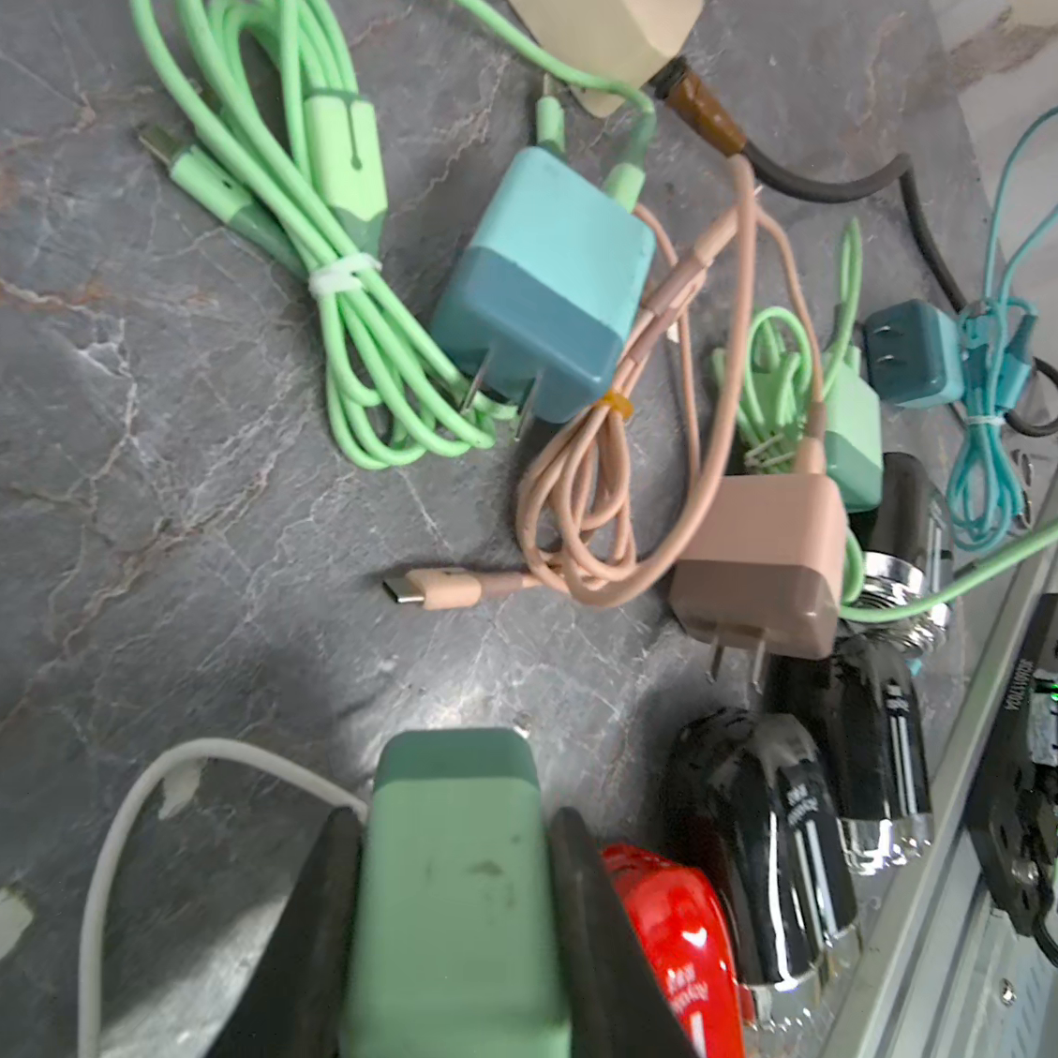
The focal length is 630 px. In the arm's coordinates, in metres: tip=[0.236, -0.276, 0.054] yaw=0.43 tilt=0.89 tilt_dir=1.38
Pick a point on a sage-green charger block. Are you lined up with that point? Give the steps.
Sage-green charger block: pixel (452, 940)
Spot straight below the gripper: (462, 847)
Gap right in the picture ~ -0.013 m
Gap up in the picture ~ -0.004 m
Picture right, in the arm's axes = (cos(yaw), sin(yaw)) = (cos(0.43), sin(0.43)) = (0.909, 0.417)
Picture up, in the arm's axes = (-sin(yaw), cos(yaw)) = (-0.417, 0.909)
Move = gap right * picture right + gap up * picture up = -0.013 * (0.909, 0.417) + (-0.004) * (-0.417, 0.909) = (-0.010, -0.009) m
Goal = tip + move = (0.236, -0.276) + (-0.010, -0.009) = (0.226, -0.285) m
Length of the move = sqrt((-0.010)**2 + (-0.009)**2) = 0.013 m
Lined up (within 0.02 m)? 0.013 < 0.02, so yes
